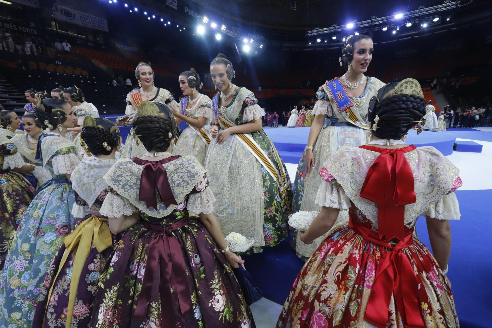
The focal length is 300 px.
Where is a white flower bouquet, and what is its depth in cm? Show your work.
Position in the image: (302, 219)
Opposite edges: (288, 224), (318, 212)
Apparent size = sqrt((318 - 288)^2 + (224 - 212)^2) = 32 px
True size ≈ 15.5 cm
Depth = focal length * true size / apparent size = 300 * 15.5 / 32 = 145.3 cm
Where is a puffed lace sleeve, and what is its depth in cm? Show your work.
Position in the image: (331, 192)
Opposite edges: (319, 171), (341, 209)
Apparent size = sqrt((341 - 319)^2 + (209 - 171)^2) = 44 px
True size ≈ 18.4 cm
Depth = focal length * true size / apparent size = 300 * 18.4 / 44 = 125.5 cm
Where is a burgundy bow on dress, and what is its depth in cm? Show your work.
Position in the image: (154, 183)
Opposite edges: (149, 161), (156, 210)
Apparent size = sqrt((156 - 149)^2 + (210 - 161)^2) = 49 px
True size ≈ 22.4 cm
Depth = focal length * true size / apparent size = 300 * 22.4 / 49 = 137.1 cm
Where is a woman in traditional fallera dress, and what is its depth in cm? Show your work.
Position in the image: (336, 126)
Opposite edges: (297, 252), (366, 36)
Apparent size = sqrt((366 - 297)^2 + (252 - 36)^2) = 227 px
True size ≈ 146.6 cm
Depth = focal length * true size / apparent size = 300 * 146.6 / 227 = 193.7 cm
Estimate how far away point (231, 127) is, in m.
2.203
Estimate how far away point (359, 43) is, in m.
1.789
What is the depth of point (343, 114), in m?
1.902
